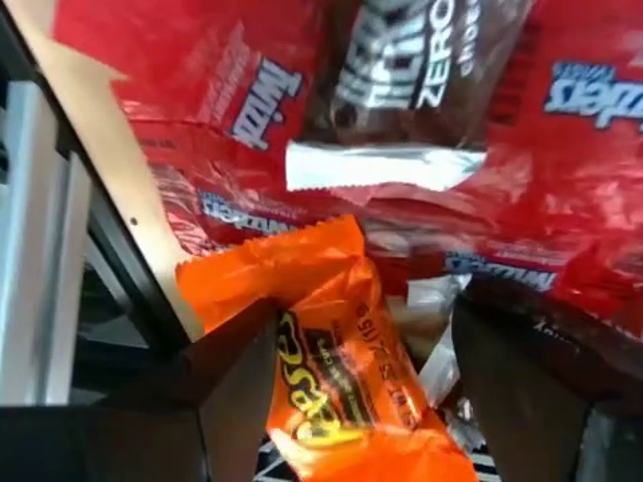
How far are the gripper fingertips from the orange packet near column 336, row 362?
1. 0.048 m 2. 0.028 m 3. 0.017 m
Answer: 3.
